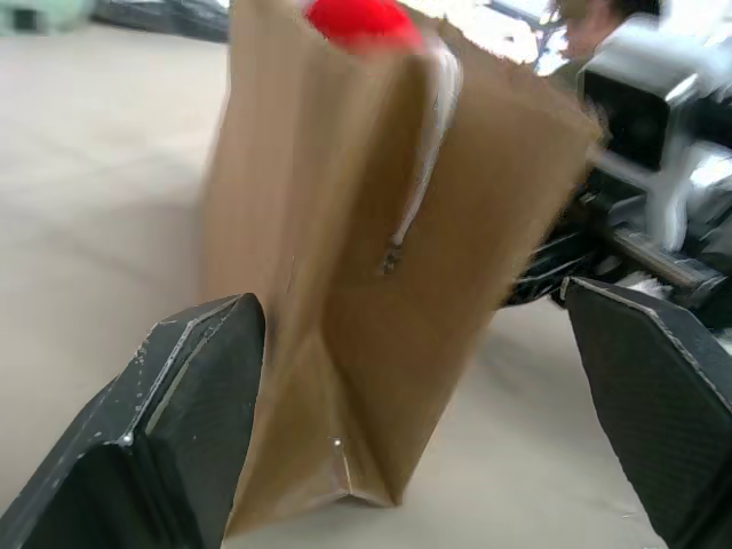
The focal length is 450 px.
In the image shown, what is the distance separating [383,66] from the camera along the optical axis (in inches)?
2.85

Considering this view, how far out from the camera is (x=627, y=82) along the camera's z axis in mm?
159

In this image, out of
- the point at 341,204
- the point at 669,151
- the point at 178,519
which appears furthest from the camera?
the point at 669,151

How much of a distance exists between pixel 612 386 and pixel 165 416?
7.4 cm

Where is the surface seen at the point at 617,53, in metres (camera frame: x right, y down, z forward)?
(0.092, -0.083, 0.165)

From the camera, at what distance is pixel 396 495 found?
6.06 inches

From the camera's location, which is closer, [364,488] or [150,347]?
[150,347]

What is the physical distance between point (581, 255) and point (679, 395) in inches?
5.24

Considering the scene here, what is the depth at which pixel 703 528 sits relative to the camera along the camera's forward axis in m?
0.062

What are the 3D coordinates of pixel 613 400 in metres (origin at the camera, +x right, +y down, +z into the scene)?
(0.044, 0.022, 0.081)

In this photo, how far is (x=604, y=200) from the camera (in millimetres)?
178

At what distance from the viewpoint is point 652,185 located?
0.577ft

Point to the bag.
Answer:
(378, 262)

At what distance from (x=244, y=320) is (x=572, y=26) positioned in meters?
1.084

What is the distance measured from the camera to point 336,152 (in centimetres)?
7.8

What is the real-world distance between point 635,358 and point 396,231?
53 mm

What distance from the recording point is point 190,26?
537 mm
